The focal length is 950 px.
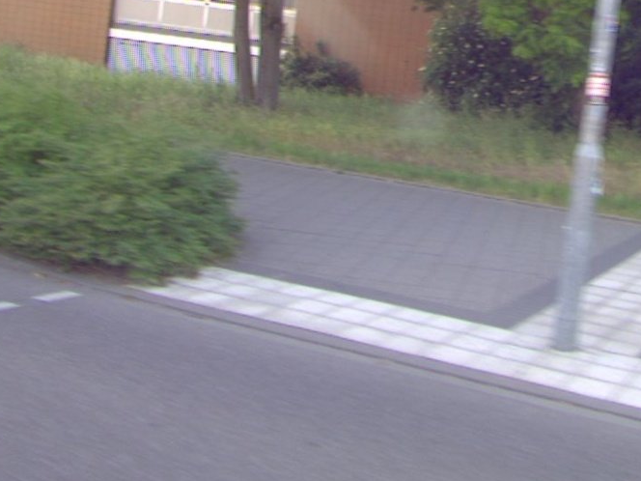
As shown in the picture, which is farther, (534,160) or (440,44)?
(440,44)

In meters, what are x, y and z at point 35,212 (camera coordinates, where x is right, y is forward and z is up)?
(-1.97, 7.44, 0.22)

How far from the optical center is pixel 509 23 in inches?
501

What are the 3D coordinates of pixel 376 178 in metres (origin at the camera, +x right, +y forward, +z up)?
(0.78, 13.24, 0.82)

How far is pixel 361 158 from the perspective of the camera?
14509 millimetres

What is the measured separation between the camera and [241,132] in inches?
633

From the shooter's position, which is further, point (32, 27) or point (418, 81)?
point (32, 27)

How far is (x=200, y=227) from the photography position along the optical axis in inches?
310

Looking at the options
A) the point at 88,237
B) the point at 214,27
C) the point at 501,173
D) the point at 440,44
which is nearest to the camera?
the point at 88,237

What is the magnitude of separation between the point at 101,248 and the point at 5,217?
0.83m

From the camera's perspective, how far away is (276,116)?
1712 cm

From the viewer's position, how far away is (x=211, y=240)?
7.96m

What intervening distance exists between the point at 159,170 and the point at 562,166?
7944mm

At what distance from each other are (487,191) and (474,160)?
143cm

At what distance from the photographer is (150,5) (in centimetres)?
3045

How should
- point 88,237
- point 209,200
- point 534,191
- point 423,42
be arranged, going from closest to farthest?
1. point 88,237
2. point 209,200
3. point 534,191
4. point 423,42

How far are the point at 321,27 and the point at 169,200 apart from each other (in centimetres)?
2187

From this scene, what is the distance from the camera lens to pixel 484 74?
960 inches

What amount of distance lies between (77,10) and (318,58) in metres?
7.98

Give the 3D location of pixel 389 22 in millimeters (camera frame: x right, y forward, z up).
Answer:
(2012, 27941, 6168)

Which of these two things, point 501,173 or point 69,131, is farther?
point 501,173

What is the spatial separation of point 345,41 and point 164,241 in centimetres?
2177

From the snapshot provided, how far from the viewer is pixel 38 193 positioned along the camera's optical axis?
7642 mm
